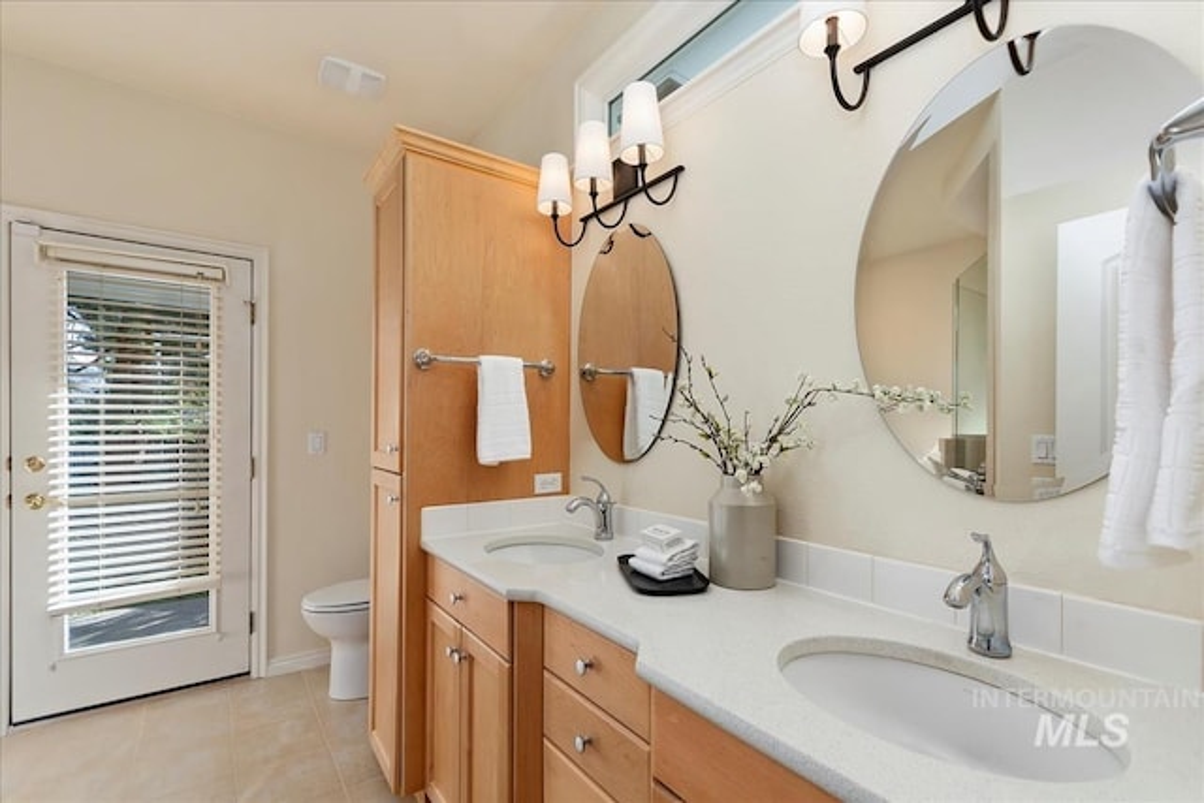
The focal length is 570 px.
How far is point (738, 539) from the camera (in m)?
1.243
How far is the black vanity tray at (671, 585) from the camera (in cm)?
122.7
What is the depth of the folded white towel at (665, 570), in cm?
127.1
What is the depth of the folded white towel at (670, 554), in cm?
127.9
